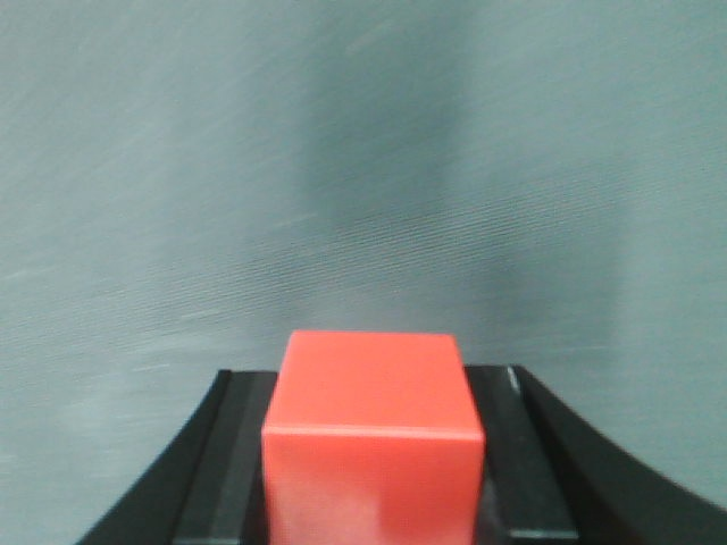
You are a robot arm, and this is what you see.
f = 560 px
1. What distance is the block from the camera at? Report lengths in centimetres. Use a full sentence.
Along the camera's viewing axis, the block is 8 cm out.
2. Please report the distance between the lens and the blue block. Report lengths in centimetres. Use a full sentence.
I can't see the blue block here.
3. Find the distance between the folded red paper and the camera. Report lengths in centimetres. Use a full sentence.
I can't answer that: there isn't a folded red paper in the photo.
